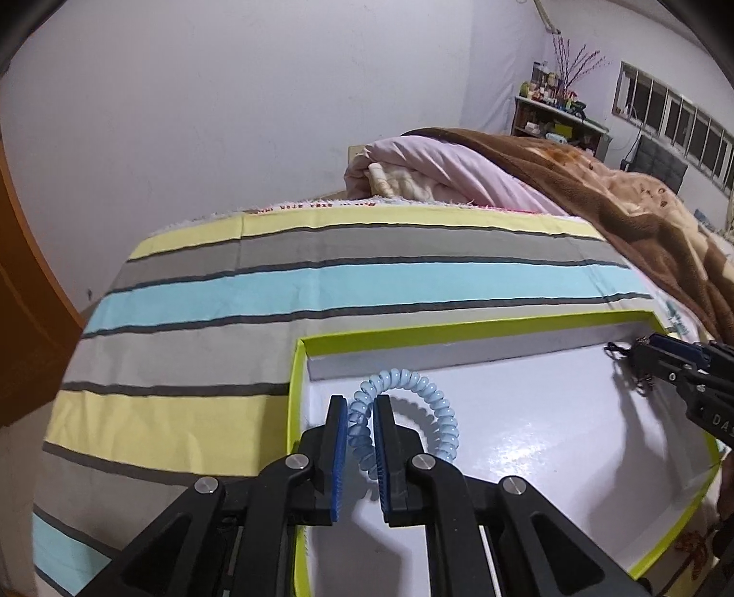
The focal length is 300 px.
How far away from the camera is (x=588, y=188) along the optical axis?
480 mm

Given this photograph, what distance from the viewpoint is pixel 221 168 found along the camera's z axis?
931 mm

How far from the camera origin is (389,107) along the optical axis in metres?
1.19

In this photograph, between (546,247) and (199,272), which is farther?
(546,247)

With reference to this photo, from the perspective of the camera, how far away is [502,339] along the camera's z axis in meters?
0.15

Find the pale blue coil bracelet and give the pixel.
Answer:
(416, 410)

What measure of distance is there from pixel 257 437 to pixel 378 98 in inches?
55.49

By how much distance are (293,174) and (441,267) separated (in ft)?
3.60

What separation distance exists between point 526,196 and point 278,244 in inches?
16.07

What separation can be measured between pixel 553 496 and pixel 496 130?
2.30m

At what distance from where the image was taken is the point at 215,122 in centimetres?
80.5

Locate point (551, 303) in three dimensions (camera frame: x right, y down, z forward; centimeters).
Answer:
(15.1, 0.1, 20.8)

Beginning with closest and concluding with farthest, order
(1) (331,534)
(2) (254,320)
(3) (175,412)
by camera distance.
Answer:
(1) (331,534) < (3) (175,412) < (2) (254,320)

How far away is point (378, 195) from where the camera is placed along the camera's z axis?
22.01 inches

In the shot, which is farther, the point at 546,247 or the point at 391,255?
the point at 546,247

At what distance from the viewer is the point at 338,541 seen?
3.61 inches

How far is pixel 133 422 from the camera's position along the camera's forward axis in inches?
4.73

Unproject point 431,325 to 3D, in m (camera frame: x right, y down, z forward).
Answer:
(0.032, 0.013, 0.141)
